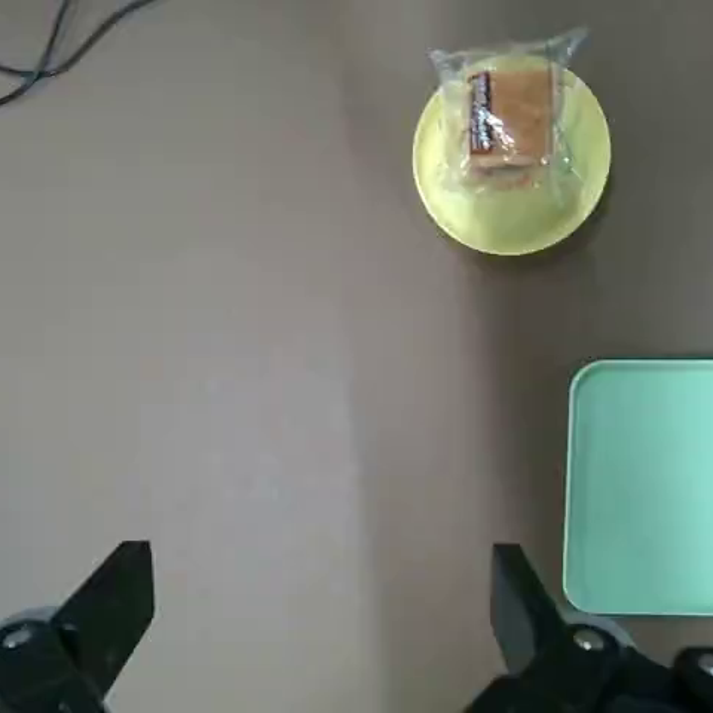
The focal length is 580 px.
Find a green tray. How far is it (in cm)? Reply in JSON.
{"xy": [698, 505], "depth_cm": 58.2}
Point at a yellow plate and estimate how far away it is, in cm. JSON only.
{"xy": [510, 222], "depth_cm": 56.4}
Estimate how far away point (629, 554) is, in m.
0.59
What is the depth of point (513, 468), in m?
0.59
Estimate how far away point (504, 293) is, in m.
0.58
